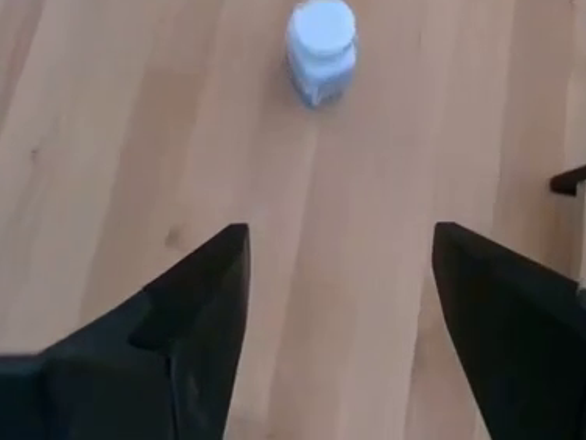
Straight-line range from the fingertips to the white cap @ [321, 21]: 23.5 cm.
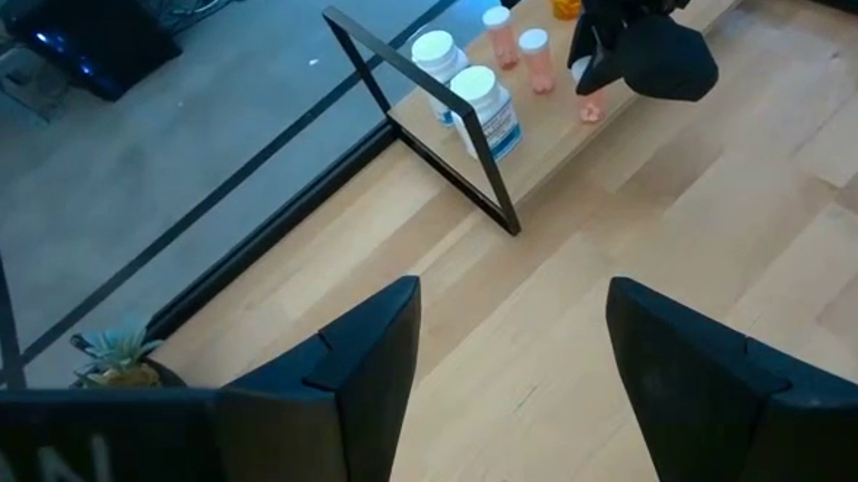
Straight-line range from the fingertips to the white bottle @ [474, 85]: 31.4 cm.
